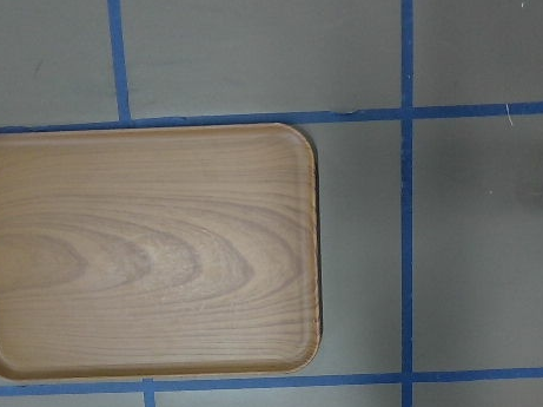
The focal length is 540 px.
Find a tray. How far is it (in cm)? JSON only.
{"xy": [138, 251], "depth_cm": 49.0}
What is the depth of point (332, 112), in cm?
46.9
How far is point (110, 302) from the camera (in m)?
0.498
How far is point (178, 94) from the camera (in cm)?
46.7
